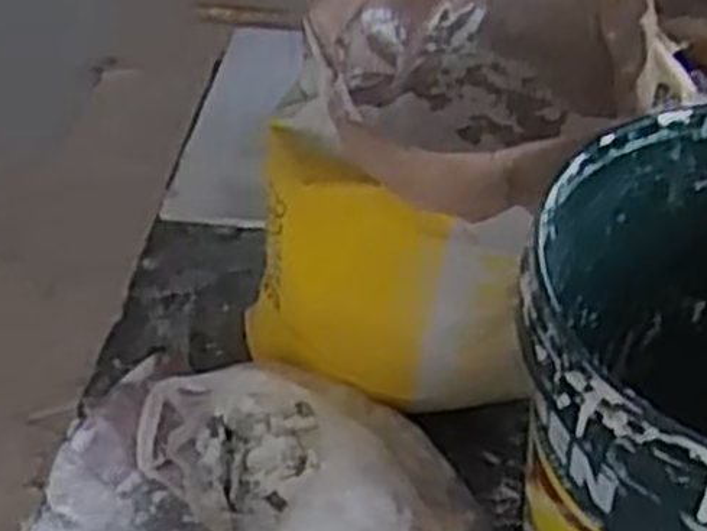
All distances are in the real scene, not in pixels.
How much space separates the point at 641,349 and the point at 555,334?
0.295 m

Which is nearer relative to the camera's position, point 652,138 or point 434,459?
point 652,138

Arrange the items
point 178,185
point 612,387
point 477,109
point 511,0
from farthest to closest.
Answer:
point 178,185 → point 477,109 → point 511,0 → point 612,387

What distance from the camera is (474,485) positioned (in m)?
0.927

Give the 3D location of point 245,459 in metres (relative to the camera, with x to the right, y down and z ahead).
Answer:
(-0.085, 0.153, 0.872)

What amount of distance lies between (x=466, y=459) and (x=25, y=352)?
1.389 metres

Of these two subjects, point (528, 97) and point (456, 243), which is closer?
point (456, 243)

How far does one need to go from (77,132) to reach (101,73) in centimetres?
26.4

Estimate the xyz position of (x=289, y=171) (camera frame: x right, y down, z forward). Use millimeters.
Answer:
(-49, -73, 866)

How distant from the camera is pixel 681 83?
0.920 metres

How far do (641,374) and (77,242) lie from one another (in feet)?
5.367

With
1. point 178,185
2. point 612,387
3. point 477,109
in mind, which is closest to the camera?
point 612,387

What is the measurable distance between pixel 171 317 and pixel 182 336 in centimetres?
2.9

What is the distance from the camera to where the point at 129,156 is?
253.9 cm

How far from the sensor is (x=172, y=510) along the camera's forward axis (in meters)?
0.891

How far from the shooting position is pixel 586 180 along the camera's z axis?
2.310 ft

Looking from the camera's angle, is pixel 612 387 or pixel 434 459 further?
pixel 434 459

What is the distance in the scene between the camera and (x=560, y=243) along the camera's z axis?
0.703 m

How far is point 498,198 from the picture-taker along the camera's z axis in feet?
2.399

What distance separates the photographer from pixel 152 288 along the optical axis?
3.573 ft

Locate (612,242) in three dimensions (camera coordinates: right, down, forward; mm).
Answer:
(185, -17, 786)

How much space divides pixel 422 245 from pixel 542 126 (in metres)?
0.257

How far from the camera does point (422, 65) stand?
995 millimetres
